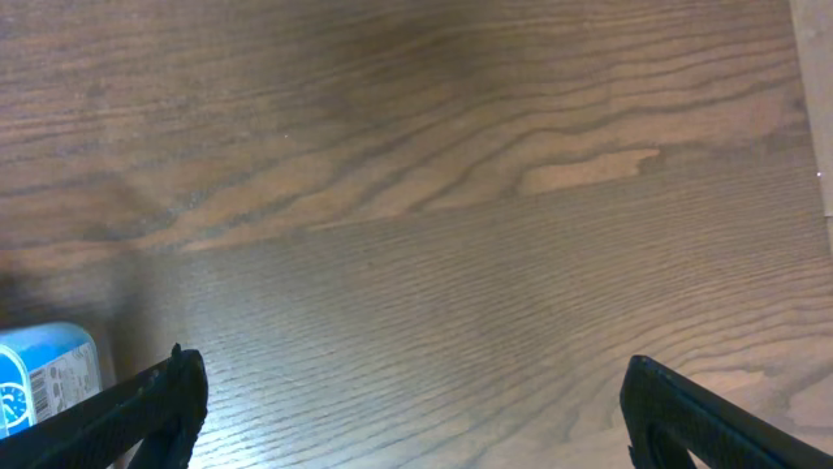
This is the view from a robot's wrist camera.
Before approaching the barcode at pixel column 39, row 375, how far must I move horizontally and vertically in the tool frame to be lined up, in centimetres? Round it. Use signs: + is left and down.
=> [17, 7]
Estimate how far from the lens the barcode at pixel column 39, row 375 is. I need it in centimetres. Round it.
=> 20
